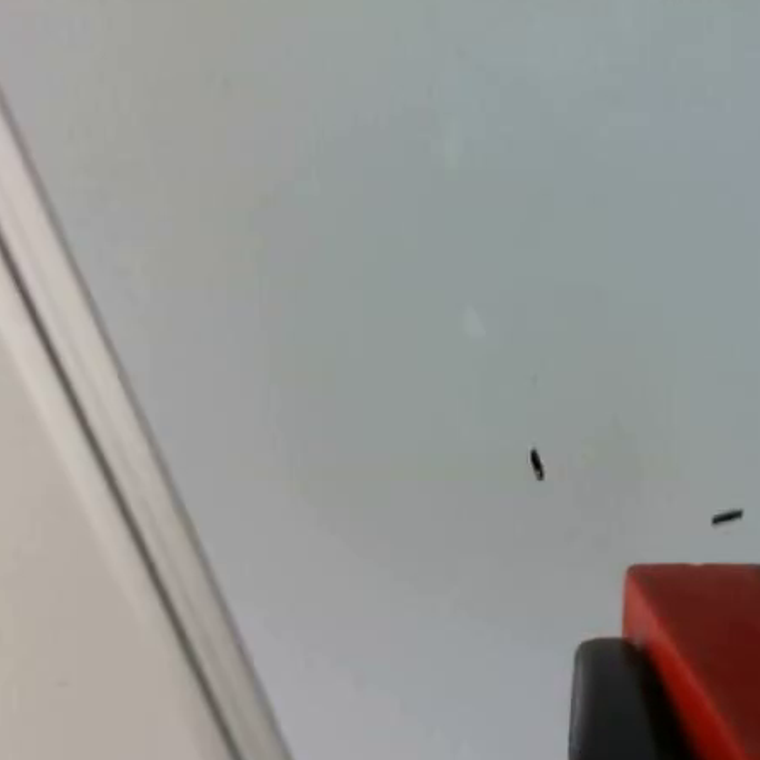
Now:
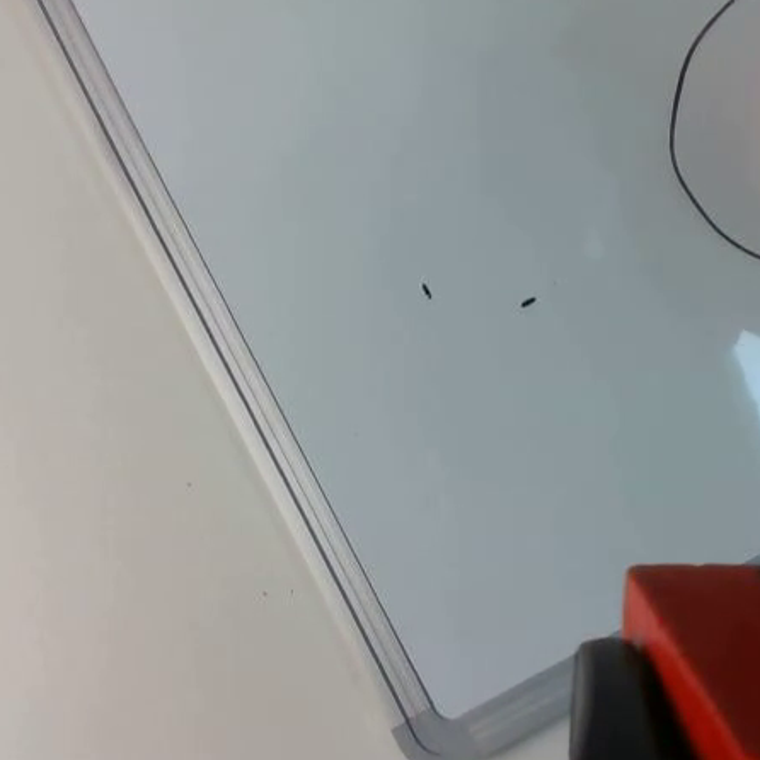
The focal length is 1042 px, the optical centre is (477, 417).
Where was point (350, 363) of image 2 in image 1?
[358, 572]
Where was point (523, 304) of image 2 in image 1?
[716, 520]
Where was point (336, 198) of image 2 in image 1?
[385, 246]
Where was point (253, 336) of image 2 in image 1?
[178, 490]
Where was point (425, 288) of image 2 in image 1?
[534, 458]
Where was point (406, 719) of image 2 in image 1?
out of view
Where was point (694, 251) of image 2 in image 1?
out of view
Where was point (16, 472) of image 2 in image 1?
out of view
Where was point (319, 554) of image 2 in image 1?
out of view
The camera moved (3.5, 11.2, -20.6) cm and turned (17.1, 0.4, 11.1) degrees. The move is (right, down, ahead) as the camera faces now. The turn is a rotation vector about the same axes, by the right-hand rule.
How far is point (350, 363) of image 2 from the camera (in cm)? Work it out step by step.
In image 1: (358, 572)
Lens distortion: small
Corrected for the turn = (358, 572) rotated by (-17.1, -0.4, -11.1) degrees = (406, 938)
Shift in y = 938 − 363 = 575 px
Pixels from centre = 938 − 417 = 521 px
Depth = (focal length × move down − pixels from centre × move ahead) / shift = (1042 × 11.2 − 521 × (-20.6)) / 575 = (11670.4 − (-10732.6)) / 575 = 22403 / 575 = 39.0 cm
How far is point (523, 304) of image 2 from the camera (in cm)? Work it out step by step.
In image 1: (716, 520)
Lens distortion: small
Corrected for the turn = (716, 520) rotated by (-17.1, -0.4, -11.1) degrees = (773, 798)
Shift in y = 798 − 304 = 494 px
Pixels from centre = 798 − 417 = 381 px
Depth = (focal length × move down − pixels from centre × move ahead) / shift = (1042 × 11.2 − 381 × (-20.6)) / 494 = (11670.4 − (-7848.6)) / 494 = 19519 / 494 = 39.5 cm
